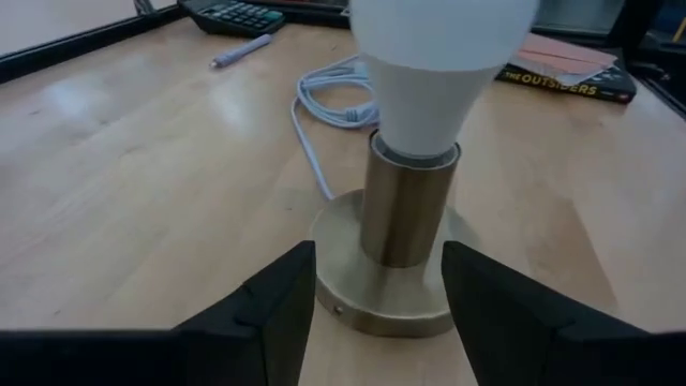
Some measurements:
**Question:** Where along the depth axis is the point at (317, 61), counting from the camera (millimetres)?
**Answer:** 455 millimetres, roughly.

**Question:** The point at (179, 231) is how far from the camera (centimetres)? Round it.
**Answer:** That's 21 centimetres.

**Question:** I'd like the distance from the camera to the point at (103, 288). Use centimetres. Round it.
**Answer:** That's 18 centimetres.

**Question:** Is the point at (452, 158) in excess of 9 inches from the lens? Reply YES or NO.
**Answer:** NO

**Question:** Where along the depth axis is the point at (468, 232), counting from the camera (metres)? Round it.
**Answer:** Roughly 0.20 metres from the viewpoint.

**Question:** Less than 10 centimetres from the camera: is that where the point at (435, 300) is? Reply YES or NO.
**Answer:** NO

